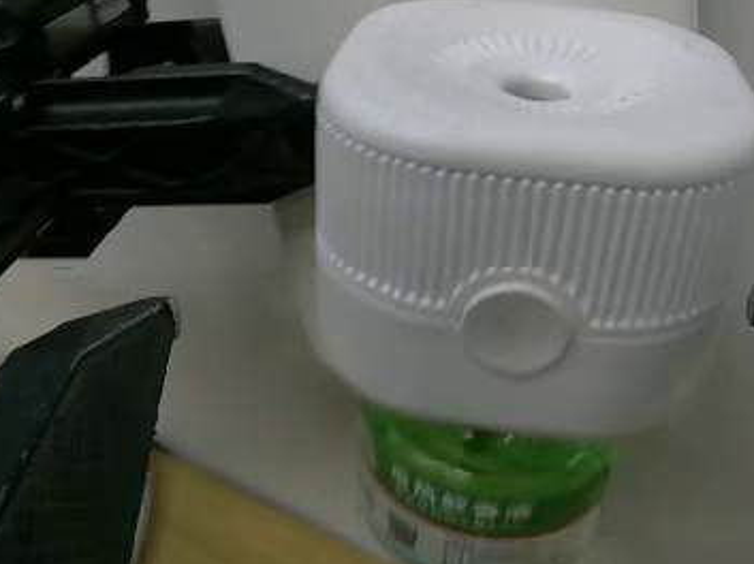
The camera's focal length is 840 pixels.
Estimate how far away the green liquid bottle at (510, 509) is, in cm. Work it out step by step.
True size ≈ 4.3 cm
Opposite edges: (364, 486), (591, 523)
Apparent size = sqrt((591 - 364)^2 + (523 - 486)^2) = 230 px
Depth = focal length * true size / apparent size = 840 * 4.3 / 230 = 15.7 cm
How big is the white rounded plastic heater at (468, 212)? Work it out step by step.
True size ≈ 5.2 cm
Opposite edges: (318, 199), (737, 237)
Apparent size = sqrt((737 - 318)^2 + (237 - 199)^2) = 421 px
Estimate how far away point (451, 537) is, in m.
0.152
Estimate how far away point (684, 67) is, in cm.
11.5
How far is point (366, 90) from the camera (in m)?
0.102
